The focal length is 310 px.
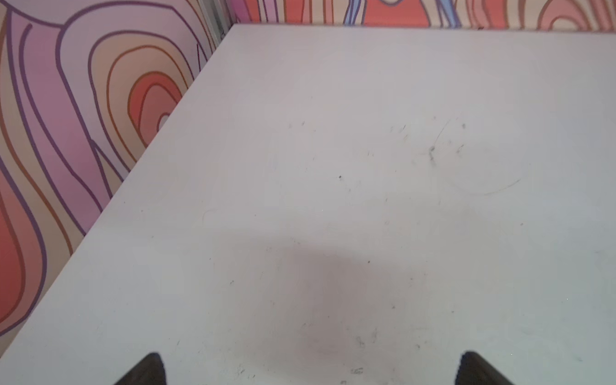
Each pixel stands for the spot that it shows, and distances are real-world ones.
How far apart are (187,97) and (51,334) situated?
27.3 centimetres

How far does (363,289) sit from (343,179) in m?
0.100

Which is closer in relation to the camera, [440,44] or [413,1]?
[440,44]

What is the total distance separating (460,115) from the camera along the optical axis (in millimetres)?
317

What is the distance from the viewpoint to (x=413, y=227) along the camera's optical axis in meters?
0.255

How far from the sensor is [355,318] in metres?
0.223

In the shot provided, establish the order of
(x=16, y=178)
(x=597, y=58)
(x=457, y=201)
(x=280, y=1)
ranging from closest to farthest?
(x=457, y=201)
(x=16, y=178)
(x=597, y=58)
(x=280, y=1)

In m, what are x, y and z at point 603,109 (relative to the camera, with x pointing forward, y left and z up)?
(0.295, -0.286, 0.074)

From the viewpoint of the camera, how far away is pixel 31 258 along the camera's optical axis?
0.306 meters

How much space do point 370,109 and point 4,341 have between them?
42.0 centimetres

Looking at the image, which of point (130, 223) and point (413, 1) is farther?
point (413, 1)

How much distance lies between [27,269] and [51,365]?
0.117 m

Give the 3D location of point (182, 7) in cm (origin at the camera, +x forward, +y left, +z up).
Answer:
(44.8, 18.0, 24.9)

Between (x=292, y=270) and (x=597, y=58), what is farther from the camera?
(x=597, y=58)

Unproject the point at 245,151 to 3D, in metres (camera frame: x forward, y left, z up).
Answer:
(0.333, 0.066, 0.042)

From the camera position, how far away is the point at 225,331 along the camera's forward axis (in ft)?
0.758

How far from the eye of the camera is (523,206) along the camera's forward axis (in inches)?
9.89

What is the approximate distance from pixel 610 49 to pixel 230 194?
0.439 meters

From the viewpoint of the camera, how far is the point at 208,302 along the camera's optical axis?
0.807ft

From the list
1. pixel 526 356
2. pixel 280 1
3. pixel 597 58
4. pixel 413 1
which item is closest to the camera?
pixel 526 356

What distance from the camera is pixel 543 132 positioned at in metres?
0.290

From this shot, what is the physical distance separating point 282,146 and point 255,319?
168mm

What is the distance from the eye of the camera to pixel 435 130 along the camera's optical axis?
1.019ft
